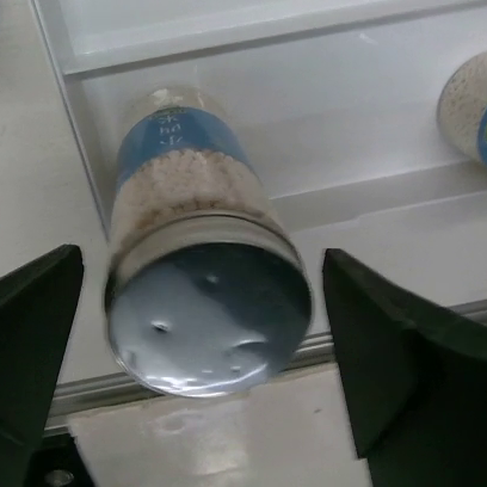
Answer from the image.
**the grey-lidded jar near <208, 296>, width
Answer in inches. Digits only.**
2

